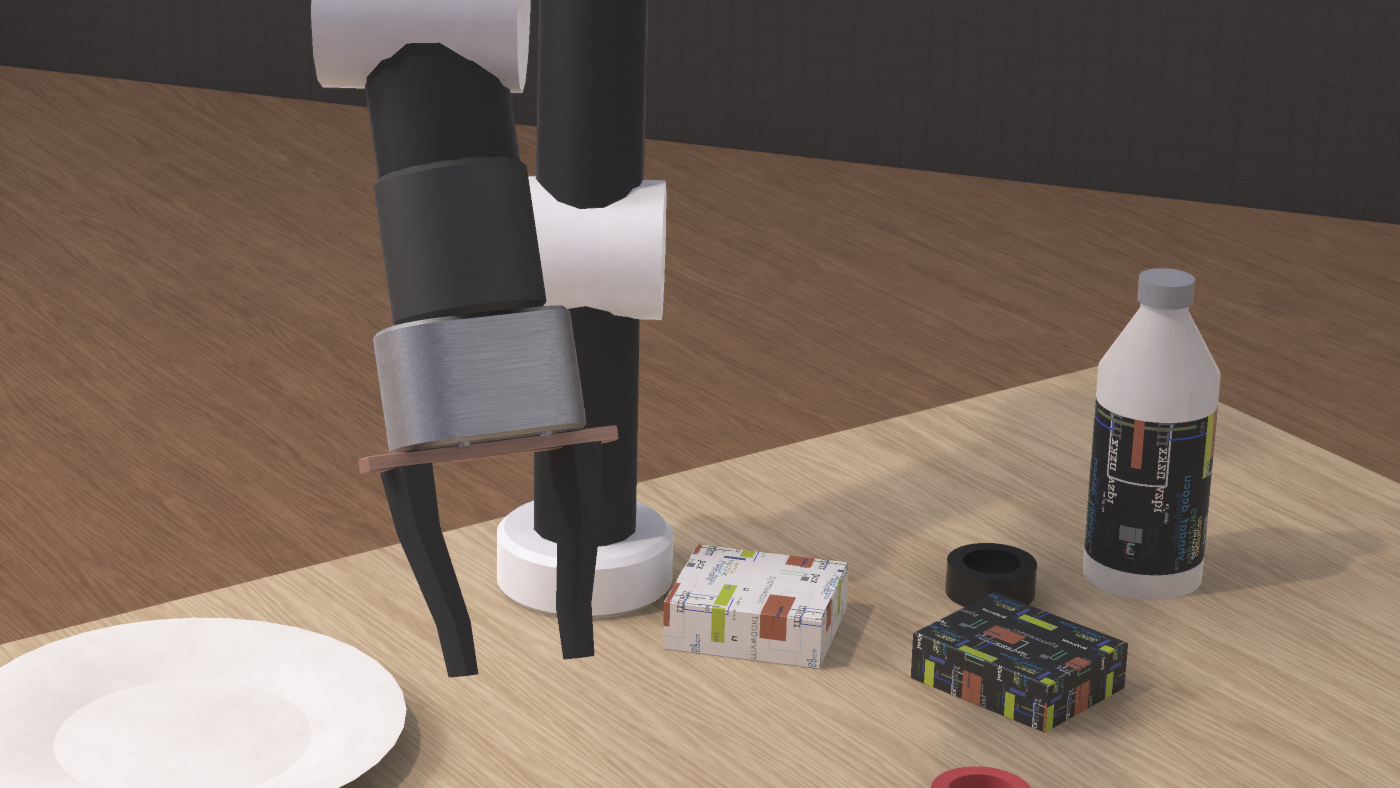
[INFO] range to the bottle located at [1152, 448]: 1.7 metres
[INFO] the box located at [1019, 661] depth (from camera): 1.6 metres
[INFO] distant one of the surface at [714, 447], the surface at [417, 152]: The surface at [714, 447]
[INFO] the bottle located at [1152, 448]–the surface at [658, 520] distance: 0.3 metres
